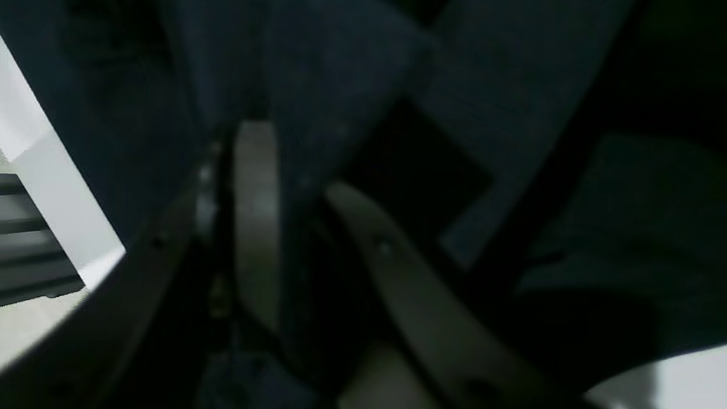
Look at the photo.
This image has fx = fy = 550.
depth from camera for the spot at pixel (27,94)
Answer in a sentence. The range from the camera to the spot at pixel (27,94) is 30.1 cm.
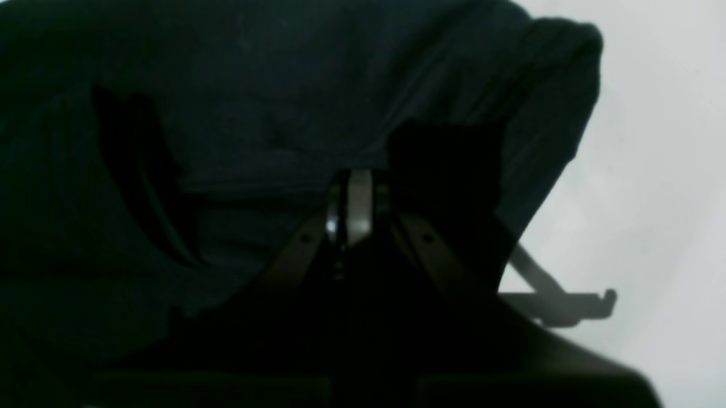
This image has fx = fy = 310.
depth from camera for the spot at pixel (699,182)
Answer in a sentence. The range from the camera to the spot at pixel (699,182) is 13.8 cm.
